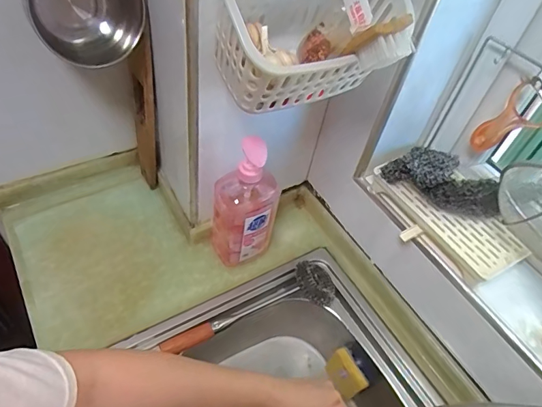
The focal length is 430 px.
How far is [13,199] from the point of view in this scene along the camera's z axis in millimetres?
783

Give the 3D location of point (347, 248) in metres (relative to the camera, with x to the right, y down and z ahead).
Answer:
(0.138, 0.082, 0.787)

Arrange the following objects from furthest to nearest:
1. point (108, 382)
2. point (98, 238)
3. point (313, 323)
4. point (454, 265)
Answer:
1. point (313, 323)
2. point (98, 238)
3. point (454, 265)
4. point (108, 382)

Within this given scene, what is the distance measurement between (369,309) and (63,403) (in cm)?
54.4

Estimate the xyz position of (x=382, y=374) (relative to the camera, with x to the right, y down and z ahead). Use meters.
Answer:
(0.188, 0.288, 0.734)

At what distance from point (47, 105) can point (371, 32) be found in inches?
24.90

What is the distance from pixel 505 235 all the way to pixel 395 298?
201 mm

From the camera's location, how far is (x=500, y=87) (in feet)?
1.965

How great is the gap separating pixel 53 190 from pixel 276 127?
0.464 m

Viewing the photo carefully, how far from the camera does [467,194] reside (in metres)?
0.604

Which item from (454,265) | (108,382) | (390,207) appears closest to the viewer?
(108,382)

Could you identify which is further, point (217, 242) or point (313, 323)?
point (313, 323)

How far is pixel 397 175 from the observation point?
631 mm

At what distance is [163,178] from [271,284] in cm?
30.0

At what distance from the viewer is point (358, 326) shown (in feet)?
2.469

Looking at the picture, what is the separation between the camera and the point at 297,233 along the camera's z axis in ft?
2.715

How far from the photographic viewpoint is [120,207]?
83.1 centimetres

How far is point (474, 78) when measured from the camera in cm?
60.9

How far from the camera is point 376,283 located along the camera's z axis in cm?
75.0

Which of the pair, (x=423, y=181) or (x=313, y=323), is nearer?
(x=423, y=181)

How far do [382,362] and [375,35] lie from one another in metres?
0.553

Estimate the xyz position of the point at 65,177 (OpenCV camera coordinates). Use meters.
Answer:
(-0.404, -0.050, 0.818)

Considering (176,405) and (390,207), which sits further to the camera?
(390,207)
